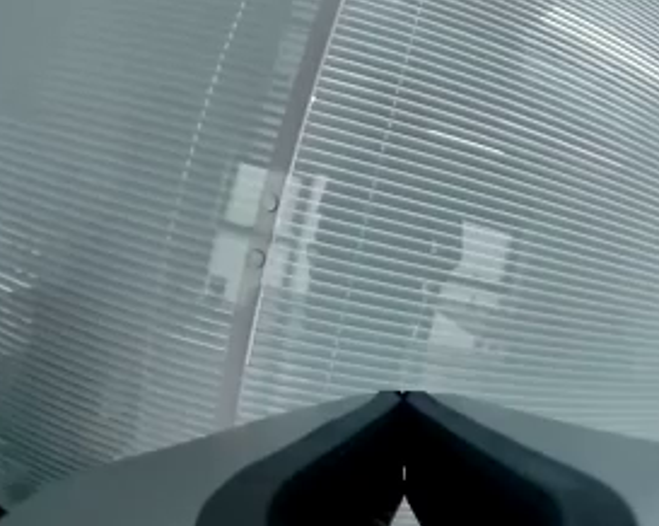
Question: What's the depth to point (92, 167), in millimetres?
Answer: 632 mm.

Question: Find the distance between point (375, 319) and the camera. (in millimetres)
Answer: 663 mm.

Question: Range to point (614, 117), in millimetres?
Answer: 623 mm.

